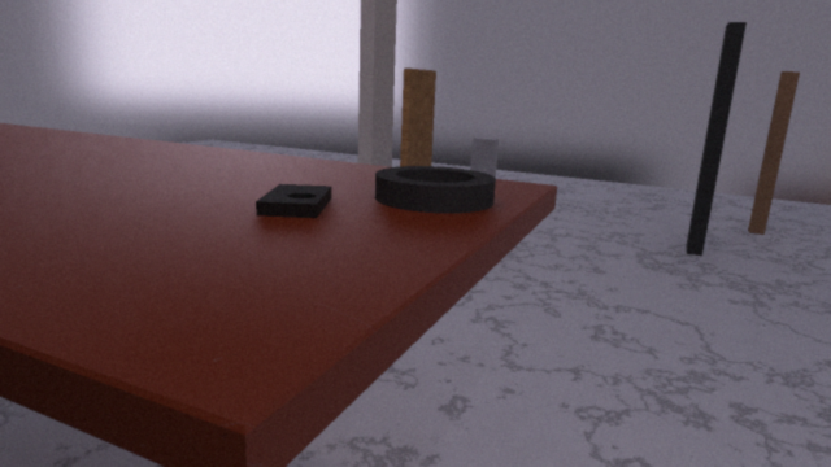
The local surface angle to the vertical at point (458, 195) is 0°.
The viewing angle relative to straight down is 75°.
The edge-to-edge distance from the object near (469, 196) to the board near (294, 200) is 41 mm.
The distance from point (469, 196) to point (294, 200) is 151 mm.
